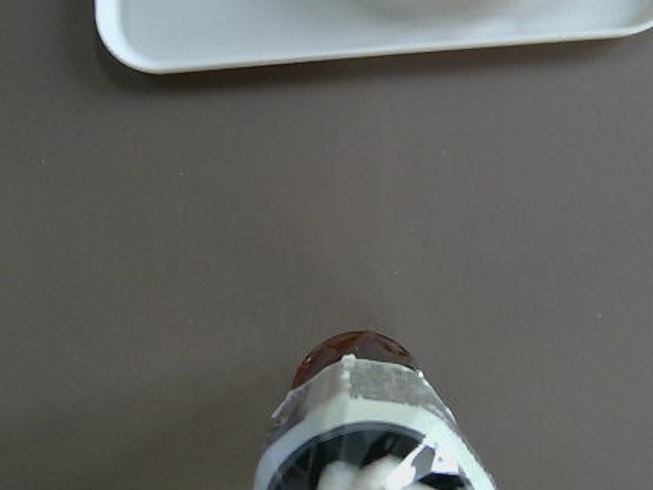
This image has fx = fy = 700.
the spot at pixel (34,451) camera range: 35.7 cm
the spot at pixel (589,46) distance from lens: 34.8 cm
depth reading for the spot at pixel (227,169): 35.5 cm
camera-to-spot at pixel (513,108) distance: 34.9 cm
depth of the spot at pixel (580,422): 34.4 cm
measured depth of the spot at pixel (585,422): 34.4 cm
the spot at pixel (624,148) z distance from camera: 34.6 cm
